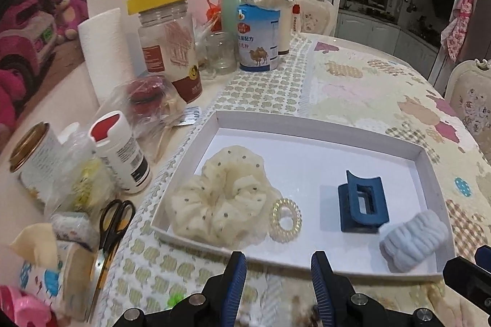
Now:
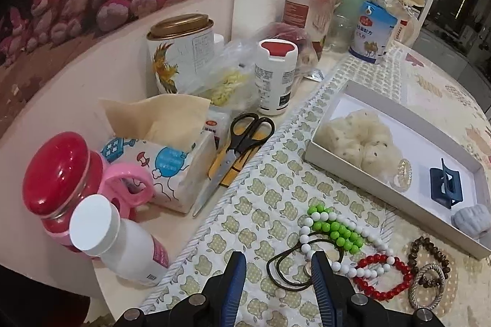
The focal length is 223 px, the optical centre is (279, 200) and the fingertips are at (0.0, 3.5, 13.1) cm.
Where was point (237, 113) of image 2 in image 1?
[105, 203]
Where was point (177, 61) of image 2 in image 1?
[33, 183]
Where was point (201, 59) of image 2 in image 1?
[49, 171]
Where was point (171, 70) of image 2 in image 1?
[34, 192]
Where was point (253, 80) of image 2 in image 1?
[102, 166]
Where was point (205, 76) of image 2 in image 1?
[59, 185]
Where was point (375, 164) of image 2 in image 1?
[229, 228]
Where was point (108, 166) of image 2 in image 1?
[16, 300]
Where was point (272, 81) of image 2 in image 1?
[113, 164]
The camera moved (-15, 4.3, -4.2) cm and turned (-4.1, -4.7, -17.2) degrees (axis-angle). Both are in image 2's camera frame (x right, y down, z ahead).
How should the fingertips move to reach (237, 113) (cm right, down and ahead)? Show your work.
Same point in image 1: (105, 203)
Lens distortion: too large to triangulate
Estimated depth ≈ 29.1 cm
Right of the camera ≈ -5.8 cm
Down from the camera ≈ -12.2 cm
From the fingertips = (right, down, depth) − fingertips = (-5.8, -12.2, 29.1) − (0.0, 3.5, 13.1) = (-5.8, -15.7, 16.0) cm
If I closed now, would that point be between the fingertips? no
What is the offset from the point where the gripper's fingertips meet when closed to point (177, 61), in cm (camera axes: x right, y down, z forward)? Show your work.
Same point in image 1: (33, 183)
Lens distortion: too large to triangulate
Estimated depth ≈ 19.9 cm
Right of the camera ≈ -11.7 cm
Down from the camera ≈ -15.9 cm
From the fingertips = (right, down, depth) − fingertips = (-11.7, -15.9, 19.9) − (0.0, 3.5, 13.1) = (-11.7, -19.4, 6.8) cm
If I closed now, would that point be between the fingertips? no
